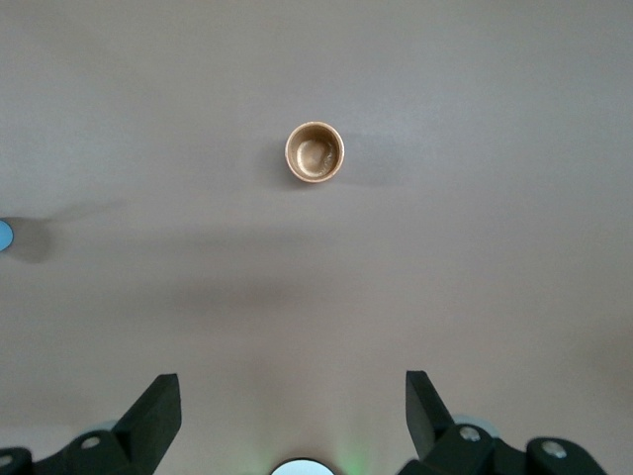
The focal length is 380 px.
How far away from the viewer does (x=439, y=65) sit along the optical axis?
2.019 feet

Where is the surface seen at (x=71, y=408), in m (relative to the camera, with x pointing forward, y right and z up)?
(0.731, -0.477, -0.326)

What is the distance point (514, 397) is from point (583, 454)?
2.396 ft

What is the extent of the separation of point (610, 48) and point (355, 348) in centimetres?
64.9

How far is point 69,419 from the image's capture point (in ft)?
2.413

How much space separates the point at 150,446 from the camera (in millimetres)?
123

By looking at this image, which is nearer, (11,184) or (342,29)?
(342,29)

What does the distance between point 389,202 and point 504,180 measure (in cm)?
19.9

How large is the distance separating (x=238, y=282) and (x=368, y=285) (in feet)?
0.755

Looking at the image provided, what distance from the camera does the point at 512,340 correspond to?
693 millimetres

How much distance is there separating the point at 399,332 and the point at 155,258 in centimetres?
45.6

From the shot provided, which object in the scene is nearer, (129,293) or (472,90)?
(472,90)

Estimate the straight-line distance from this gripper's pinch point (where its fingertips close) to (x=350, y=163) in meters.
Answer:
0.520

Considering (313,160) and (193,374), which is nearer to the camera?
(313,160)

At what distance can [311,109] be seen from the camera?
631 mm

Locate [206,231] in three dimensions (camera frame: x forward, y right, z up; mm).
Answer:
(668, -197, 14)

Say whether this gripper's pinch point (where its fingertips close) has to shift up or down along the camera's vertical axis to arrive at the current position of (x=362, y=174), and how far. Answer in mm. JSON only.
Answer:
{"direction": "up", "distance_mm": 169}

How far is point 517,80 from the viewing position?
617 millimetres

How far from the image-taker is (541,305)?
0.681 metres

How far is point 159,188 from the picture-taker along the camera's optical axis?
65.6cm

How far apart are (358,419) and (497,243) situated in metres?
0.413

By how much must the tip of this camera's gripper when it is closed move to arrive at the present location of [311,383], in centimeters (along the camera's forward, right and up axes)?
(55.0, -0.4, -21.0)

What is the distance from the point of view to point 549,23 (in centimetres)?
60.1

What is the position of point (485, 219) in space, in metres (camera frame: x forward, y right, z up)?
(0.657, 0.286, 0.034)

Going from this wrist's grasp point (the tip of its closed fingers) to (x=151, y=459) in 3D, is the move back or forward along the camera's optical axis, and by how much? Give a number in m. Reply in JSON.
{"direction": "back", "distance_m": 0.039}
